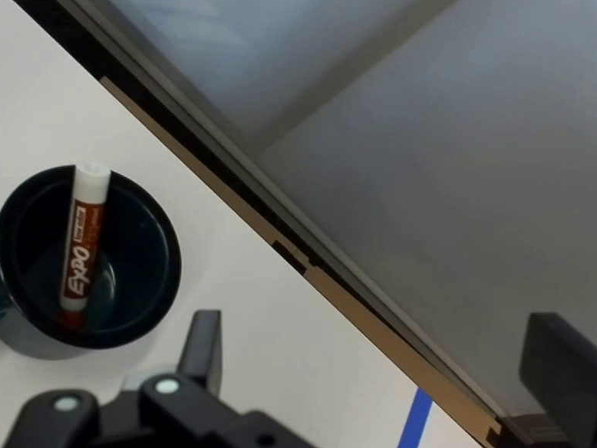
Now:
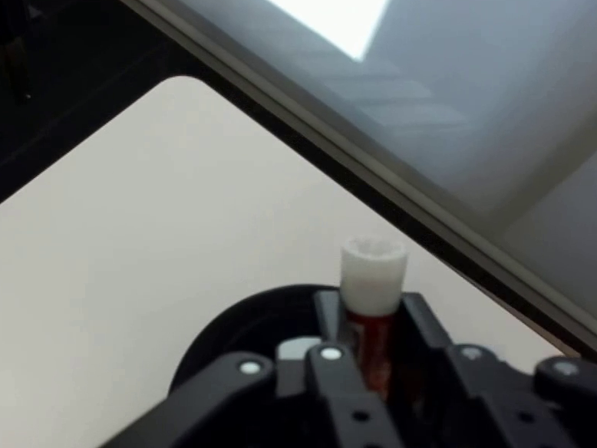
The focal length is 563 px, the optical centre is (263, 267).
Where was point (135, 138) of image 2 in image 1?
out of view
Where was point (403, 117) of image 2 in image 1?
[186, 34]
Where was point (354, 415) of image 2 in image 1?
on the gripper
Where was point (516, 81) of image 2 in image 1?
[281, 23]
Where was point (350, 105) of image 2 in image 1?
[137, 11]
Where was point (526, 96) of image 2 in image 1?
[288, 37]
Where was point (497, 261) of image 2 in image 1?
[255, 175]
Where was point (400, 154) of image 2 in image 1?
[182, 68]
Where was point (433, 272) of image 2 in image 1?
[184, 179]
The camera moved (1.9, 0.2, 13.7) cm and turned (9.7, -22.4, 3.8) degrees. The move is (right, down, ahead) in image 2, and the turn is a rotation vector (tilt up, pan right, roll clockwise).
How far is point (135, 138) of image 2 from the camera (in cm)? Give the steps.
In image 1: out of view, so can't triangulate
Depth ~ 31.8 cm
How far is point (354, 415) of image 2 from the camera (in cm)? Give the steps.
In image 1: it moves with the camera, so can't triangulate
Depth ~ 9.8 cm
